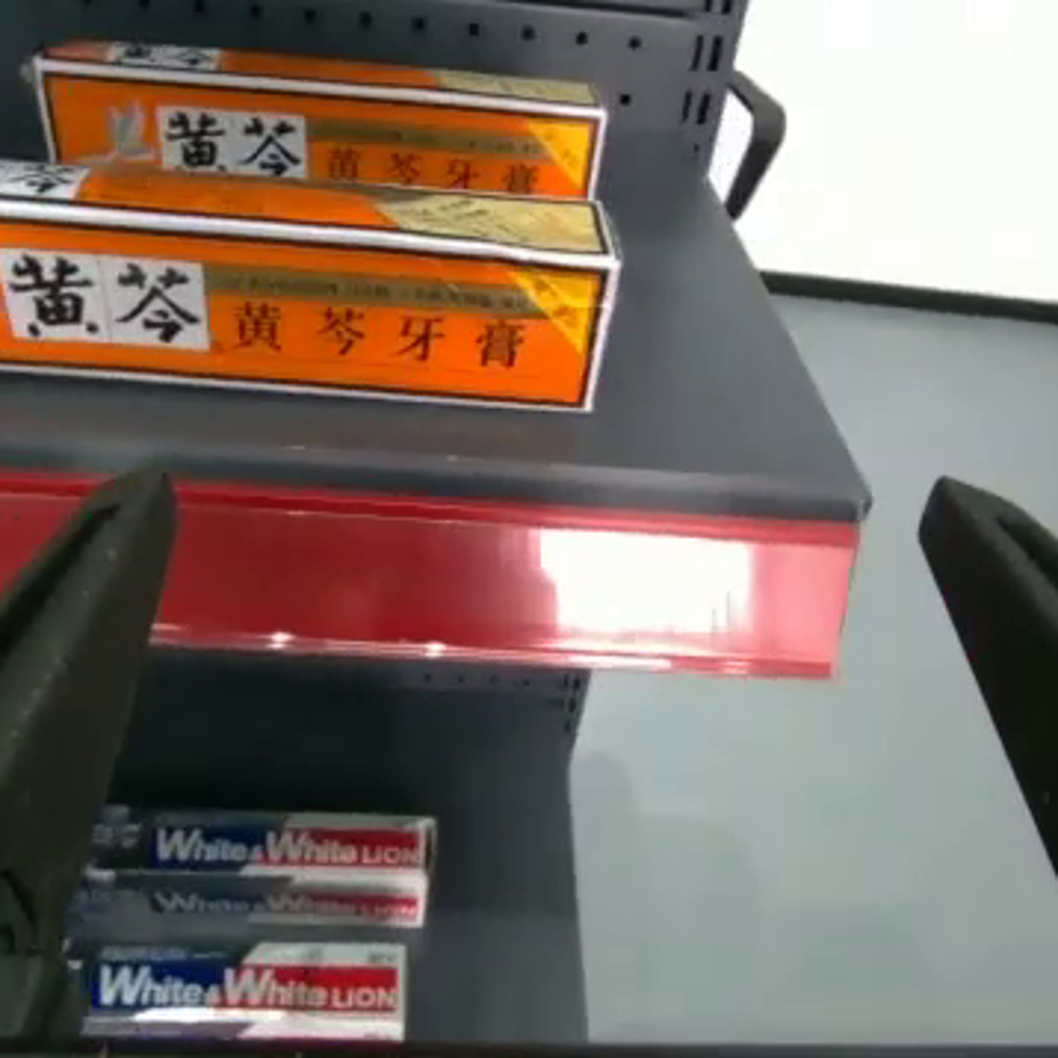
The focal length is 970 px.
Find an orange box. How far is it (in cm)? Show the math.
Position in the image: (187, 107)
Edges: (40, 99), (600, 139)
Apparent size = √((600 - 40)² + (139 - 99)²) = 561 px
Actual size ≈ 19.2 cm
Distance from the camera = focal length · actual size / apparent size = 970 · 19.2 / 561 = 33.2 cm
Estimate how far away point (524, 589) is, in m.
0.254
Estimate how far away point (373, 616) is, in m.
0.255
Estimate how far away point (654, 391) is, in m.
0.272
